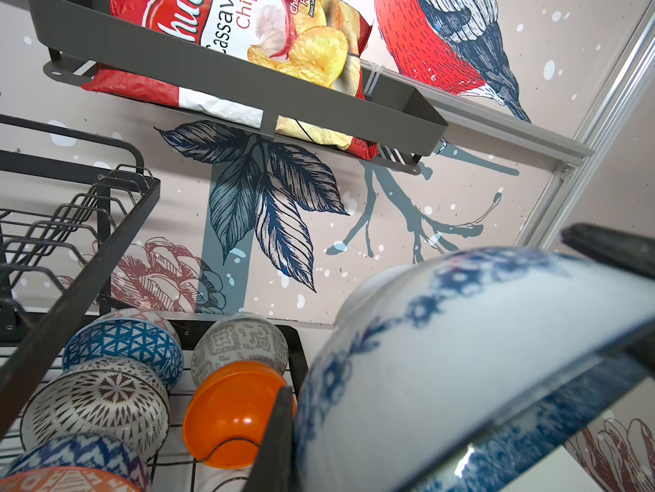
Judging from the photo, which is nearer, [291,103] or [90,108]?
[291,103]

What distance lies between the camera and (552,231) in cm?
60.6

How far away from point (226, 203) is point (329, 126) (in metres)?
0.243

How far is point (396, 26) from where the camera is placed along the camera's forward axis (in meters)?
0.417

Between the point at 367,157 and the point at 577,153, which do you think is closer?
the point at 367,157

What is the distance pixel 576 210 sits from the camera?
0.577 m

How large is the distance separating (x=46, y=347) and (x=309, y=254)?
0.443m

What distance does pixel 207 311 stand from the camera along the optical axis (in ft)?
1.681

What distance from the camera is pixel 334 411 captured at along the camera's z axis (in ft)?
0.203

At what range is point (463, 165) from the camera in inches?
21.35

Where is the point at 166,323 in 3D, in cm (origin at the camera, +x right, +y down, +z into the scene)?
(-18.5, 8.3, 30.2)

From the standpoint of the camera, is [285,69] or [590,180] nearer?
[285,69]

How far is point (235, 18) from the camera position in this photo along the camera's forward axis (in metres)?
0.265

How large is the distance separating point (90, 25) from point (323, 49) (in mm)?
208

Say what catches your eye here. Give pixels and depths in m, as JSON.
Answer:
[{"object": "bowl", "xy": [464, 361], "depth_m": 0.053}, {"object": "blue triangle", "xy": [125, 341], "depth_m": 0.269}]

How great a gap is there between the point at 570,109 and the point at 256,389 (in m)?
0.686

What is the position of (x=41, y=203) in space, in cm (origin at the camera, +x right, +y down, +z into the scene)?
(-42.4, -5.9, 36.9)

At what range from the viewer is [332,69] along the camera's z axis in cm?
29.6
